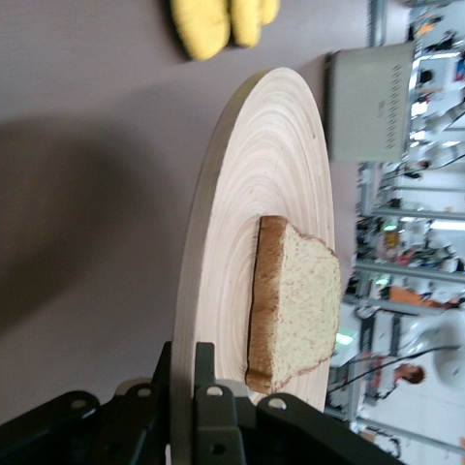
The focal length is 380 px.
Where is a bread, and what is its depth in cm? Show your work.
Pixel: (297, 290)
Edge pixels: (288, 381), (302, 234)
Apparent span = sqrt((302 - 288)^2 + (381 - 234)^2) = 148 px
True span ≈ 9.7 cm
Distance from the camera = focal length * true span / apparent span = 380 * 9.7 / 148 = 24.9 cm
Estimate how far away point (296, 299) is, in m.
0.24
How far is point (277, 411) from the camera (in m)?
0.11
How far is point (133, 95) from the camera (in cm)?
28.4
